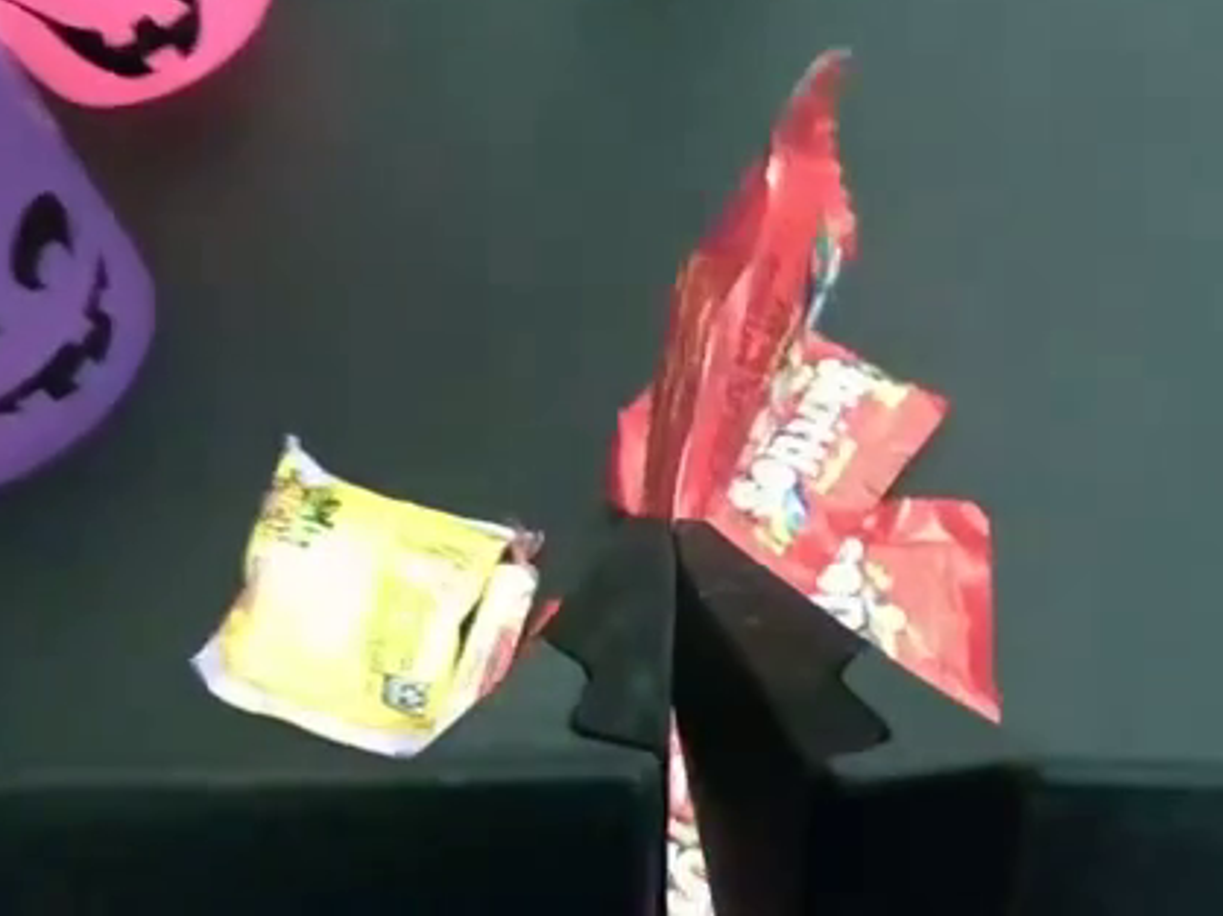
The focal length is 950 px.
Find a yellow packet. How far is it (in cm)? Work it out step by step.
Location: (343, 651)
Endpoints: (320, 734), (413, 503)
Size in pixels = √((413 − 320)² + (734 − 503)²) = 249 px
Physical size ≈ 6.4 cm
Depth = focal length × physical size / size in pixels = 950 × 6.4 / 249 = 24.4 cm
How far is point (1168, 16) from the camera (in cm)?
32.1
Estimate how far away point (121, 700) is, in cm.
26.2
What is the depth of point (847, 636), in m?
0.075
